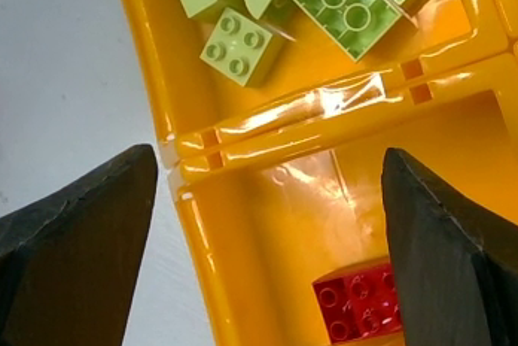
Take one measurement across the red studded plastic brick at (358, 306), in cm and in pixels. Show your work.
Physical size ≈ 3.3 cm
Endpoints: (350, 268), (365, 338)
Size in pixels = √((365 − 350)² + (338 − 268)²) = 72 px
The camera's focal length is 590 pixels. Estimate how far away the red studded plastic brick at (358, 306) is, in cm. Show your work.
Depth = focal length × physical size ÷ size in pixels = 590 × 3.3 ÷ 72 = 27.0 cm
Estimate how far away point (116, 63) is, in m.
0.36
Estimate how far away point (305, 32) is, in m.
0.31
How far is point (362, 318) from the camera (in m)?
0.27
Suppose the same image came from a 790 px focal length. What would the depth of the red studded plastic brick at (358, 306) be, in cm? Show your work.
Depth = focal length × physical size ÷ size in pixels = 790 × 3.3 ÷ 72 = 36.2 cm
